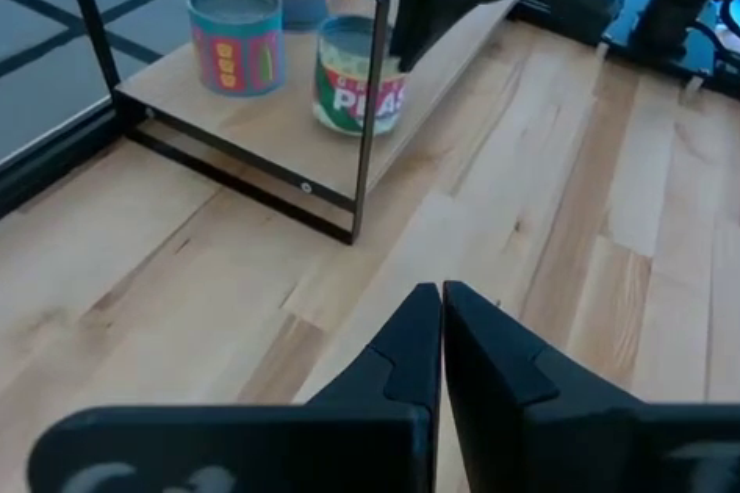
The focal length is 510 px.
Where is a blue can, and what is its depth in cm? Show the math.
Location: (235, 36)
Endpoints: (192, 40), (281, 36)
Size in pixels = √((281 - 192)² + (40 - 36)²) = 89 px
Actual size ≈ 6.0 cm
Depth = focal length · actual size / size in pixels = 510 · 6.0 / 89 = 34.4 cm
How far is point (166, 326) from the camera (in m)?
0.295
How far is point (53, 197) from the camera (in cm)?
34.3
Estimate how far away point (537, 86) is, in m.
0.523
